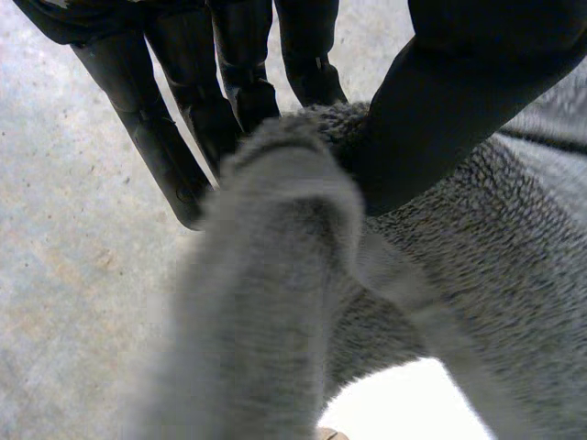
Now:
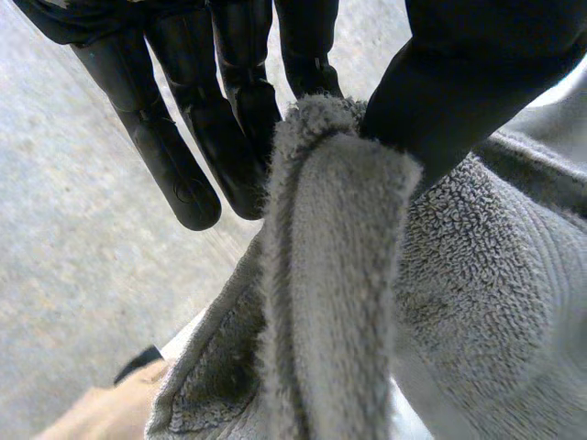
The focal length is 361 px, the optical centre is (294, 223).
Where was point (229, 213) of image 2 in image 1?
hidden
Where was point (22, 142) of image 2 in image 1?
[156, 214]
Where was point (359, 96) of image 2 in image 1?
hidden
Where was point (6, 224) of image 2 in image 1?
[147, 290]
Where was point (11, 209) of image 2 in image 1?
[150, 276]
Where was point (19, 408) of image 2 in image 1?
out of view
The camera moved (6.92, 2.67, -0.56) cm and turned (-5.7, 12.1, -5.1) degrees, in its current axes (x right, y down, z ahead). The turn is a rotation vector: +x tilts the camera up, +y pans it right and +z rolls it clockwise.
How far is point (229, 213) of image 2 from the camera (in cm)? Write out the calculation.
Match in image 1: hidden, so can't triangulate
Depth by eye ≈ 72.1 cm
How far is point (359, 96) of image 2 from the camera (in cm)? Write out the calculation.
Match in image 1: hidden, so can't triangulate
Depth by eye ≈ 87.4 cm
